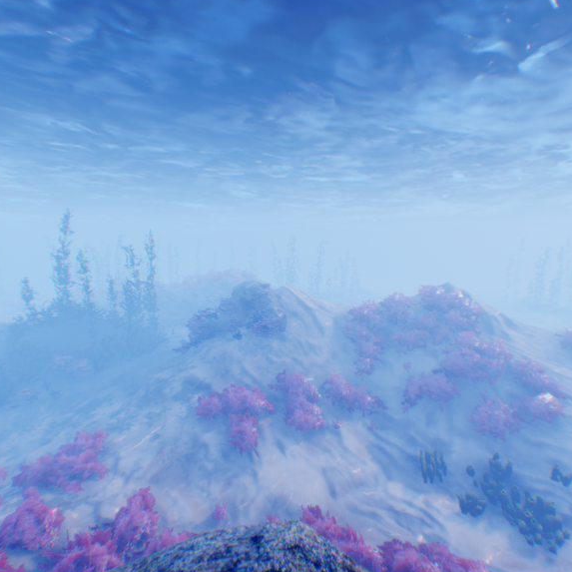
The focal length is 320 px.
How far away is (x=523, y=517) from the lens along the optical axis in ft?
27.5

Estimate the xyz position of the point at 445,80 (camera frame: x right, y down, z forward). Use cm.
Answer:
(592, -757, 1187)

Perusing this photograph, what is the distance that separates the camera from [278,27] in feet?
30.5

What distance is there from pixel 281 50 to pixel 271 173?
1597cm

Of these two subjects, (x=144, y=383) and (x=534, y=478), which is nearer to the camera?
(x=534, y=478)

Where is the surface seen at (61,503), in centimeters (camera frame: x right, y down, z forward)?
(-563, 549, 802)

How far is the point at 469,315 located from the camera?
52.6 ft

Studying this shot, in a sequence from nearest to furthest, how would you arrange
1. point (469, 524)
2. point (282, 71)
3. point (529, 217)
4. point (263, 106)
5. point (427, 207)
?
1. point (469, 524)
2. point (282, 71)
3. point (263, 106)
4. point (427, 207)
5. point (529, 217)

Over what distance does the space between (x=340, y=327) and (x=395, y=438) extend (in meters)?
5.96

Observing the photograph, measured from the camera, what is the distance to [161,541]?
6.67 m

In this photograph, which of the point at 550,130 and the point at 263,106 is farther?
the point at 550,130

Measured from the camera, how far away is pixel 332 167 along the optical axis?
2412 centimetres

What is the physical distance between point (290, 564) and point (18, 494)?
9.84 m

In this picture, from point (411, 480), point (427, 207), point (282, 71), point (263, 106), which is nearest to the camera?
point (411, 480)

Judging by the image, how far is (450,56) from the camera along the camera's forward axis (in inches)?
411

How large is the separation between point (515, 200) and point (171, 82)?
41.0 meters

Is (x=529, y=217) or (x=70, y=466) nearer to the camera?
(x=70, y=466)

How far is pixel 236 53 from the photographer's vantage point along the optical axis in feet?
34.5

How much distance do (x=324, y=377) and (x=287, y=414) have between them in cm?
277

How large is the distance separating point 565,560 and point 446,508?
2.62 metres

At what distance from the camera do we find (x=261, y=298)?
56.1 ft

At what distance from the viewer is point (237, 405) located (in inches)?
450

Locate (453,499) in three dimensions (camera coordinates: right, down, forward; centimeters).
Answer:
(506, 644, 932)
